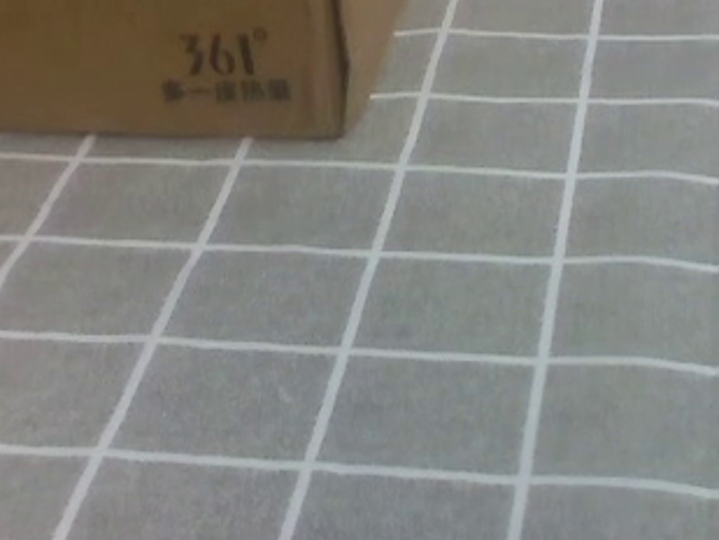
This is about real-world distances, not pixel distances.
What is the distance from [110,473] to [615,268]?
0.136 metres

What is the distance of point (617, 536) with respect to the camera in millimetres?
287

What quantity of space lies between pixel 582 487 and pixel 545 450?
0.046 ft

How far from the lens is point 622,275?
0.355m

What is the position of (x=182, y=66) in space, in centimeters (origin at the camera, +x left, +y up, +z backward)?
(5.0, 5.8, -41.0)

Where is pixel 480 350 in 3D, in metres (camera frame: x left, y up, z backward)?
(-0.029, -0.019, -0.337)

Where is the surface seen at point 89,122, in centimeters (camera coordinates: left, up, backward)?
(8.0, 4.4, -42.8)

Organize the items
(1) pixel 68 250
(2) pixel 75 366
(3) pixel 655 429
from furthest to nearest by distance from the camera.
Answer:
1. (1) pixel 68 250
2. (2) pixel 75 366
3. (3) pixel 655 429

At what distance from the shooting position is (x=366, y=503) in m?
0.302

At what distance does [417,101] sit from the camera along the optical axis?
16.99 inches

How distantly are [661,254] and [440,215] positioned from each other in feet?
0.204

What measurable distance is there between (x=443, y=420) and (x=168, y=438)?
0.208ft

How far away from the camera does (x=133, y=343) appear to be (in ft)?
1.159

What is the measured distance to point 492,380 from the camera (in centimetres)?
32.9

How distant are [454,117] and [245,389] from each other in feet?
0.418

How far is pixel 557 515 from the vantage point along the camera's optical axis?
29.3 centimetres

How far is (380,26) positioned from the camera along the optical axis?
1.456 feet

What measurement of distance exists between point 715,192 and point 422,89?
10.3 cm

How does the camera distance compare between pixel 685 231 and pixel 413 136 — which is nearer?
pixel 685 231

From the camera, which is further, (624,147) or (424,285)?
(624,147)

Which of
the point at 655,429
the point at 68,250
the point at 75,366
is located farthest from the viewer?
the point at 68,250

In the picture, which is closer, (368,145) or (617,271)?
(617,271)

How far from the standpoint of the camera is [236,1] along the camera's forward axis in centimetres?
39.3
